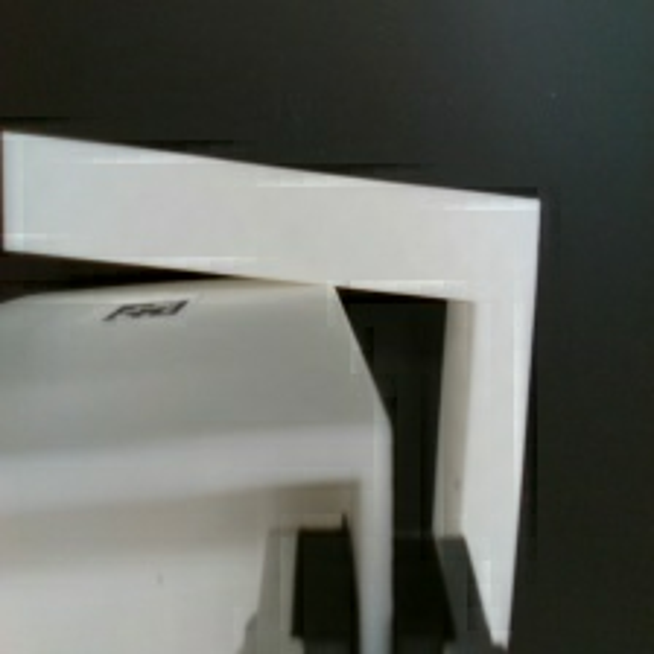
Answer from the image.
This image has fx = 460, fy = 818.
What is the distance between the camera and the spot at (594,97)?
~18.2 centimeters
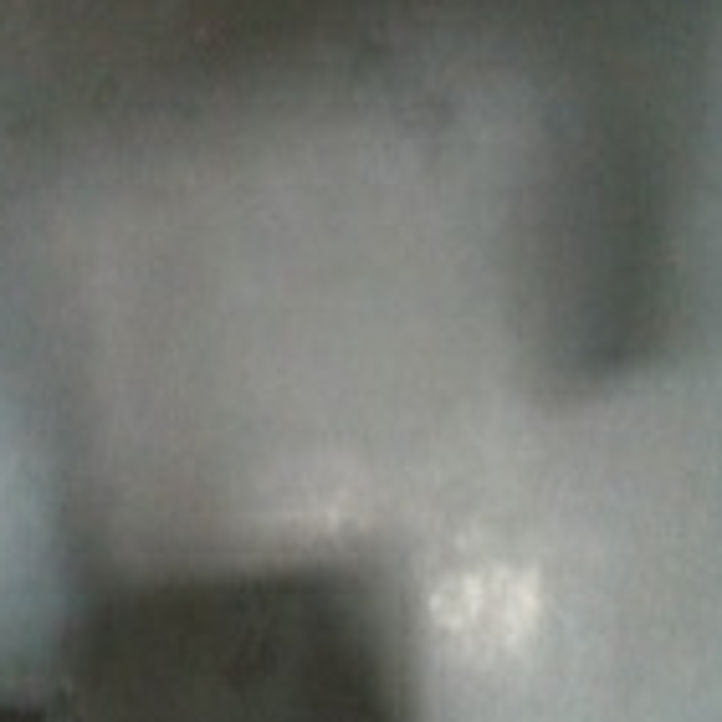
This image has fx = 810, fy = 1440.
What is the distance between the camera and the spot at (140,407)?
~9.3 centimeters
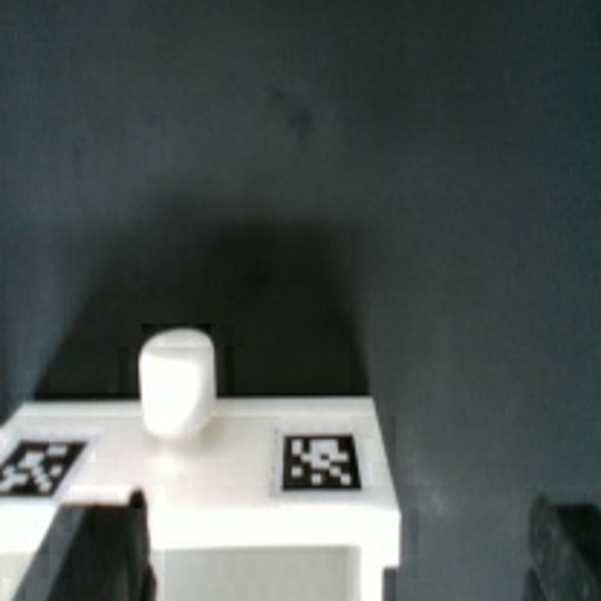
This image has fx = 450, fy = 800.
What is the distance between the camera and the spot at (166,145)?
~13.8 centimeters
